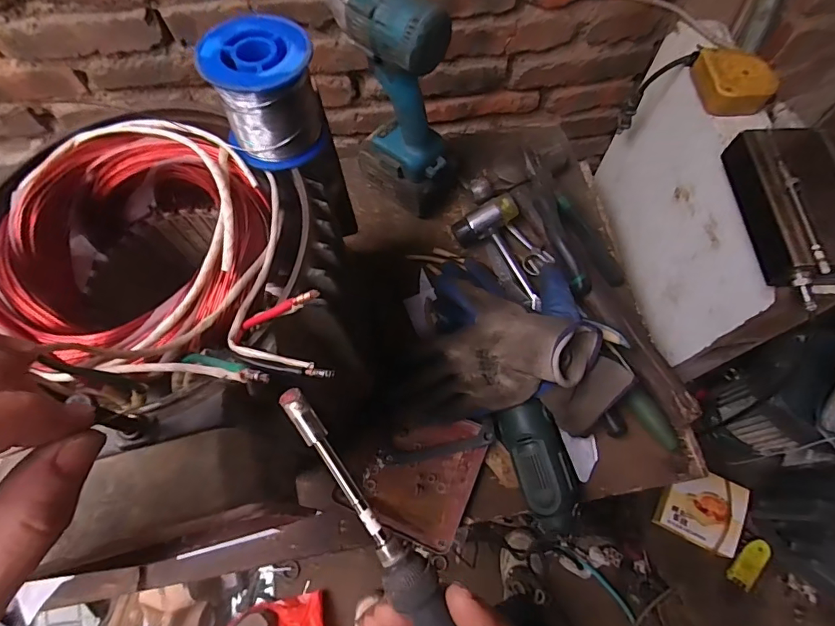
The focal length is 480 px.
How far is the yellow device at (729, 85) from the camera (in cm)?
49.4
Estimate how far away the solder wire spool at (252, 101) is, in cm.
29.3
